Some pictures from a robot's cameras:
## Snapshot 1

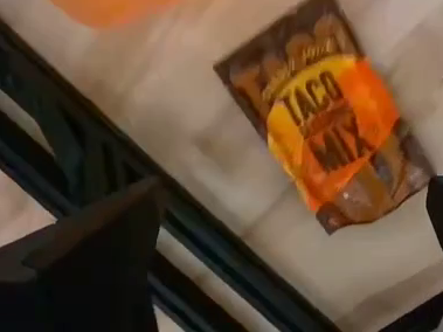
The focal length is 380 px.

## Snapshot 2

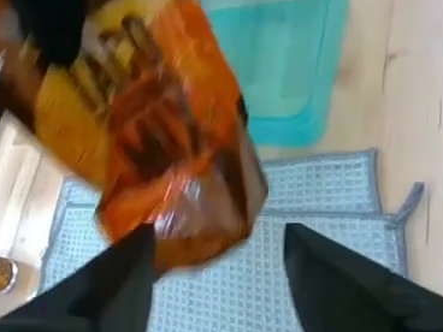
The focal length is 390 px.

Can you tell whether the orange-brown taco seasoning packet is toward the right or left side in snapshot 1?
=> right
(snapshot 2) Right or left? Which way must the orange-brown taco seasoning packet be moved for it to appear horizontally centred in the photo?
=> right
